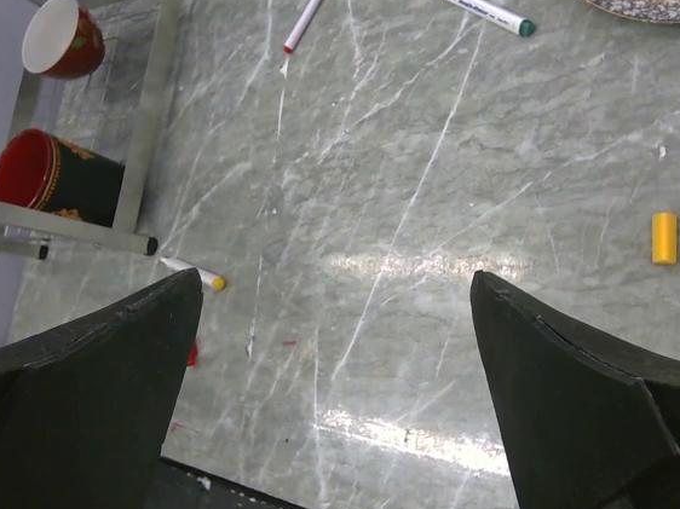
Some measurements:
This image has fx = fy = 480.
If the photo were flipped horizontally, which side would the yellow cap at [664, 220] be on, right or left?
left
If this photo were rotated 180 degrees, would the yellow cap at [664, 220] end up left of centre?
yes
